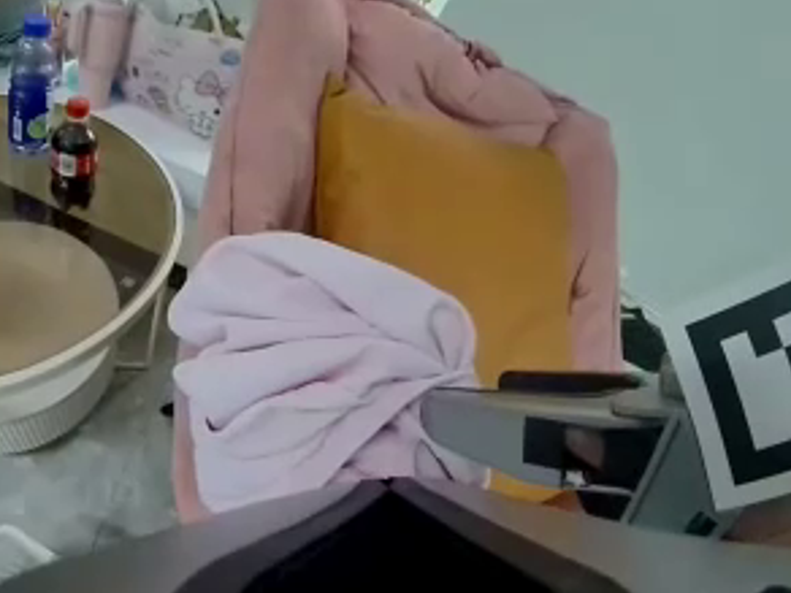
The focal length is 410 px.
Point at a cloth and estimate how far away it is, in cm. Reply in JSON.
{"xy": [321, 345], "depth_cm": 22.7}
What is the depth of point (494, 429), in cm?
17.8
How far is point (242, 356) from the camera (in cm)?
22.4
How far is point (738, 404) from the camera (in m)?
0.091
